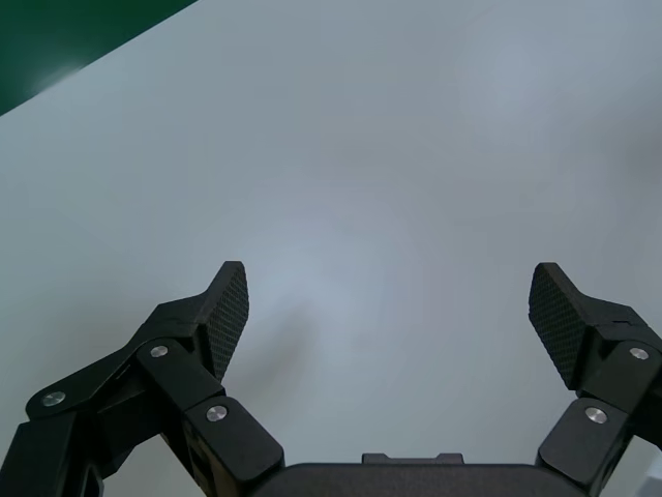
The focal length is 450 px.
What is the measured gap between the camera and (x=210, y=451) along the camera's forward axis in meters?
0.079

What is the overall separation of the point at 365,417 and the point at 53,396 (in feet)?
0.774

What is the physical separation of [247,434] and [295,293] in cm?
22.0

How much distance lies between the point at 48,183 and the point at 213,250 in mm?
99

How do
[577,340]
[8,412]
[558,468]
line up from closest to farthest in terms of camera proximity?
1. [558,468]
2. [577,340]
3. [8,412]

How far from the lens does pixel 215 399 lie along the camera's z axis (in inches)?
3.54

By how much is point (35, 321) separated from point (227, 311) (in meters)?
0.185

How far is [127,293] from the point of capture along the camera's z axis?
27.8 centimetres

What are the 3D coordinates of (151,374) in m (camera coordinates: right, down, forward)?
(-0.039, 0.027, 0.099)

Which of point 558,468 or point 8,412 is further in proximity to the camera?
point 8,412

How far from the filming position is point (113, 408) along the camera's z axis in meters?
0.098

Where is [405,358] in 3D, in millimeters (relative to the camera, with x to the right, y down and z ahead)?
(53, 78, 315)

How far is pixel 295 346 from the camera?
0.298 metres

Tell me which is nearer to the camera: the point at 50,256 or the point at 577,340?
the point at 577,340

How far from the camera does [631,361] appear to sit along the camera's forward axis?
3.77 inches

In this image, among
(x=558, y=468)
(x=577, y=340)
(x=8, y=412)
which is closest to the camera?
(x=558, y=468)

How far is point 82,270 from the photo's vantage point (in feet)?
0.894

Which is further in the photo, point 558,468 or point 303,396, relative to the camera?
point 303,396

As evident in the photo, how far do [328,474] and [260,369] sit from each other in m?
0.230

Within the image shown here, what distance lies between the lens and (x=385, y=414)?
306 mm

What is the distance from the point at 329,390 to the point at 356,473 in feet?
0.780

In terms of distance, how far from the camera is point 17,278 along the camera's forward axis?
26.5cm

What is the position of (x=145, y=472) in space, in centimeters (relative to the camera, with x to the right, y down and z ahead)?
(-11.0, 13.3, 27.2)
